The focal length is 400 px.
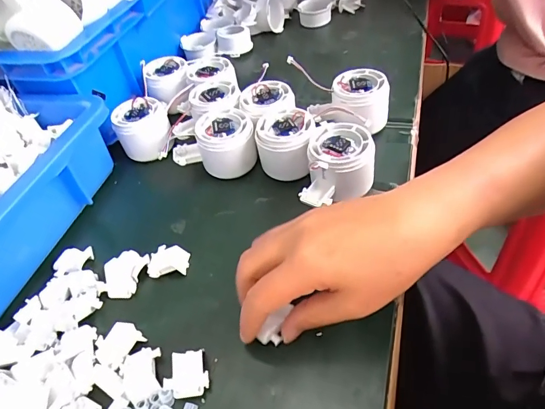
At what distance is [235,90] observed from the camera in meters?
0.429

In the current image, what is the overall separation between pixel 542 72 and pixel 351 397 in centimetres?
62.8

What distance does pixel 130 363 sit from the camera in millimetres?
287

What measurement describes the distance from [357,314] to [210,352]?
112mm

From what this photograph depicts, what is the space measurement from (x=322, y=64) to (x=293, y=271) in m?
0.371

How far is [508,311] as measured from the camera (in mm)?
446

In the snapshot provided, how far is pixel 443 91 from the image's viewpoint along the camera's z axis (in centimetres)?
90.2

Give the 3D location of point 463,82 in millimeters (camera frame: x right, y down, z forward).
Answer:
(422, -269, 883)

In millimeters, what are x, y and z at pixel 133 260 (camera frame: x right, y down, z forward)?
(-120, 49, 346)

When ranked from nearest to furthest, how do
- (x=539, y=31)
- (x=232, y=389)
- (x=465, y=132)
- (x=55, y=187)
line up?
(x=232, y=389)
(x=55, y=187)
(x=539, y=31)
(x=465, y=132)

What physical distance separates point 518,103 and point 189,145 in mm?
840

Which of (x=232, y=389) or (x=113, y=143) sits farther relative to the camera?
(x=113, y=143)

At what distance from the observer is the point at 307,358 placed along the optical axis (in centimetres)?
28.0

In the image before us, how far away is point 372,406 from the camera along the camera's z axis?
0.248 m

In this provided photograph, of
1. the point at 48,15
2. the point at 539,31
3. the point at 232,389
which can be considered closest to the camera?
the point at 232,389

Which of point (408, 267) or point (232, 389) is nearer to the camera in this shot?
point (408, 267)

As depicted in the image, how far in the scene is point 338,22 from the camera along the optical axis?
627 millimetres

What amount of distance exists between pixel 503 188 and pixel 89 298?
1.043 feet

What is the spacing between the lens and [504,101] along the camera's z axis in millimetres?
908

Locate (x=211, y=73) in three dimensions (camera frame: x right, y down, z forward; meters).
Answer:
(-0.070, -0.151, 0.463)

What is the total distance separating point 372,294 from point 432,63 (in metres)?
1.381

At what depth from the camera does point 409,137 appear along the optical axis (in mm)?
416

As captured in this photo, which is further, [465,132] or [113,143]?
[465,132]
